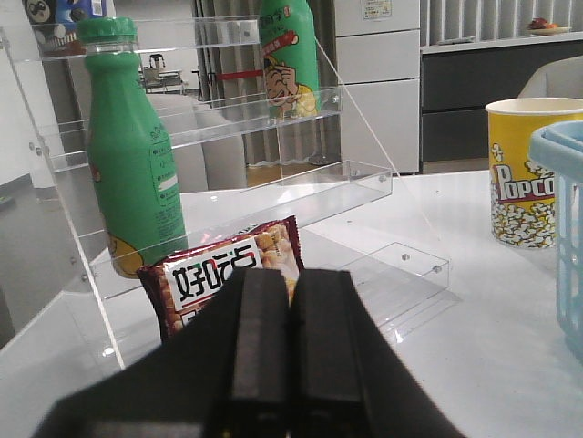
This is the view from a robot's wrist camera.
Query: Is the popcorn cup at (528,174) less than 700 mm away from where the picture was taken?
Result: yes
Query: Camera-to-green bottle at (132,155) range? No need to be exact. Reply in plain English.
Result: 345 mm, roughly.
Query: Estimate depth: the surface at (536,172). No need to be exact. Reply in plain English.
Result: The surface at (536,172) sits about 530 mm away.
Query: Could you check which is nearer to the camera, the surface at (305,235) or the surface at (548,386)? Reply in plain English.
Result: The surface at (548,386), by the look of it.
Query: The green bottle at (132,155) is how far from the popcorn cup at (528,174)? No need to be exact. Reply in plain English.
Result: The distance is about 447 mm.
Query: How far does the surface at (536,172) sit from the surface at (127,271)? No need to be exact. Reply in plain English.
Result: approx 462 mm
